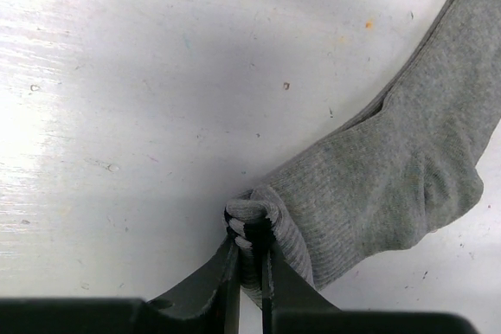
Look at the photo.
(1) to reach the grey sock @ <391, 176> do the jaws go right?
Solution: Yes
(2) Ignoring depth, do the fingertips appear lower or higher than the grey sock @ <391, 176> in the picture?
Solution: Lower
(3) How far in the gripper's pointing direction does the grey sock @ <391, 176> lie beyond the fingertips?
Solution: ~1.6 inches
